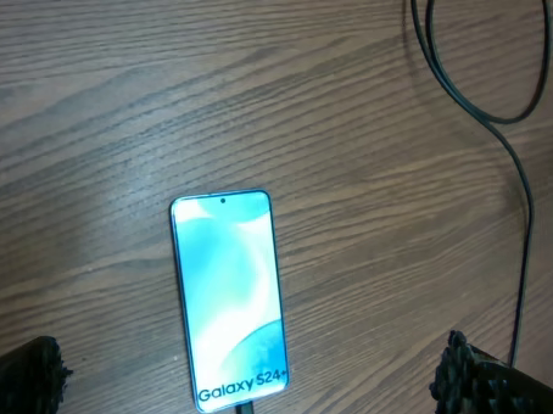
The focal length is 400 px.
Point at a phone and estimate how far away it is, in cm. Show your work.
Location: (222, 221)
Edge pixels: (219, 194), (242, 402)
Size in pixels = √((242 - 219)² + (402 - 194)²) = 209 px
Actual size ≈ 15.7 cm
Depth = focal length × actual size / size in pixels = 400 × 15.7 / 209 = 30.0 cm
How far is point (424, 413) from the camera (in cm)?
37.8
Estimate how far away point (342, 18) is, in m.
0.329
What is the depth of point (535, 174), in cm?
42.6
